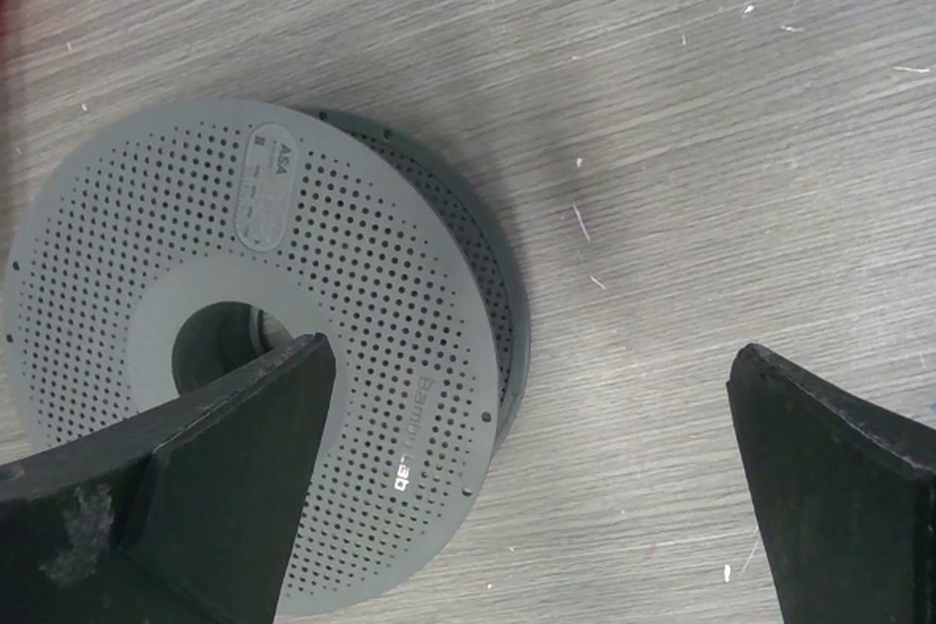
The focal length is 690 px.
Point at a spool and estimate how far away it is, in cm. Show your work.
Pixel: (225, 224)
Edge pixels: (43, 190), (481, 484)
Size in the image = √((481 − 43)² + (484 − 190)²) = 528 px
Actual size ≈ 19.4 cm
Depth = focal length × actual size ÷ size in the image = 690 × 19.4 ÷ 528 = 25.4 cm
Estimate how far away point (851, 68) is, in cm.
26.2
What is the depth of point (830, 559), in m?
0.099
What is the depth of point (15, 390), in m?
0.269
